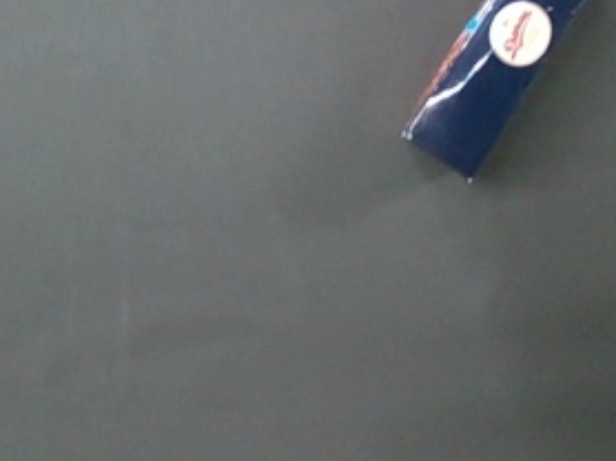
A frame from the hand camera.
Question: Range to the spot at (x=222, y=224)? Tell me briefly.
Answer: Roughly 57.2 centimetres from the viewpoint.

Question: How far is the spot at (x=34, y=187) from me, looking through this camera? Tell me briefly.
Answer: The camera is 57.9 centimetres from the spot at (x=34, y=187).

Question: Are the camera and the spot at (x=419, y=207) separated by more than 100 centimetres? Reply YES or NO.
Answer: NO

Question: For this image, is the spot at (x=5, y=145) less than 27 centimetres away from the camera? Reply YES or NO.
Answer: NO

Question: Along the viewing direction, how far away is the spot at (x=185, y=340)? Tell me briefly.
Answer: Somewhere near 58.2 centimetres.

